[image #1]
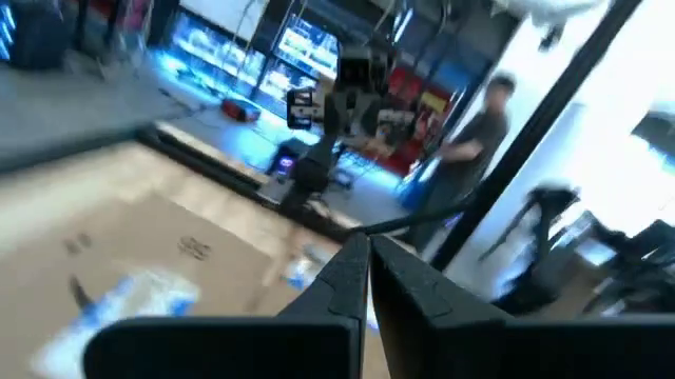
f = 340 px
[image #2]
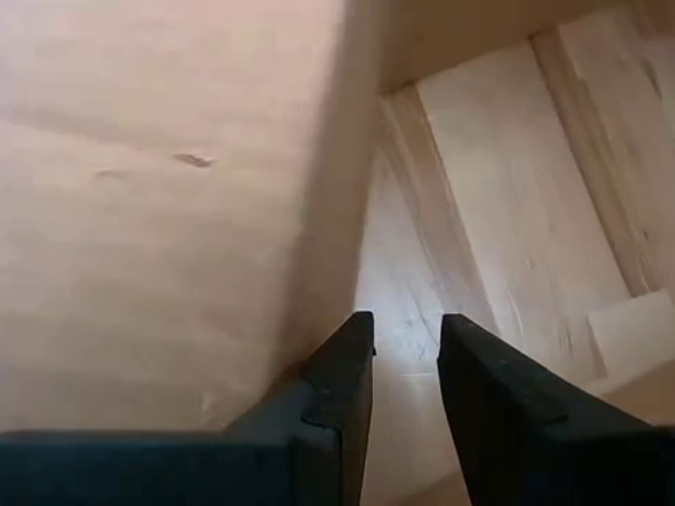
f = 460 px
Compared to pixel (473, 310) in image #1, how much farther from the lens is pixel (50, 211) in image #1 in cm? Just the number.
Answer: 38
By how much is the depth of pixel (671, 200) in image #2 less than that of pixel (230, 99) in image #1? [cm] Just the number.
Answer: 405
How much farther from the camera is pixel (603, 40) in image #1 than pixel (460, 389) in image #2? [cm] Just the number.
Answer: 51
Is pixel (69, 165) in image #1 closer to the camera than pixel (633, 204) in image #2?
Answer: No
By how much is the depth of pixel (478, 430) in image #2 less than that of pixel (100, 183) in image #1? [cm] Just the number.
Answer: 47
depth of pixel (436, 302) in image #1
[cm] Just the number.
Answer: 6
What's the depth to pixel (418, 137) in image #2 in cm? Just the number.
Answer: 23
